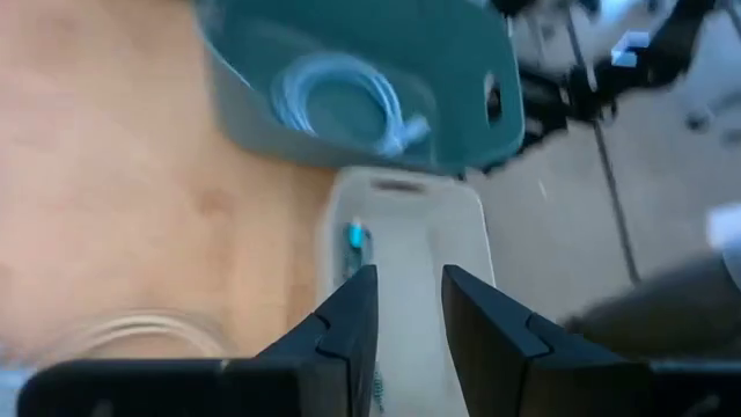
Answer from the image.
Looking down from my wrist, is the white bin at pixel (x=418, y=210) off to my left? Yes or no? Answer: No
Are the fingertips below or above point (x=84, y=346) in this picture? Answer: Above
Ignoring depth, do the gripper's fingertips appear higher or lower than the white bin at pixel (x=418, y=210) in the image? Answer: Lower
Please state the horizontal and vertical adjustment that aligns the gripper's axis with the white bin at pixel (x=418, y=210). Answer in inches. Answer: right by 1.3, down by 2.8
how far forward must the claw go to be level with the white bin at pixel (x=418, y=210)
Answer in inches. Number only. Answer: 10.1
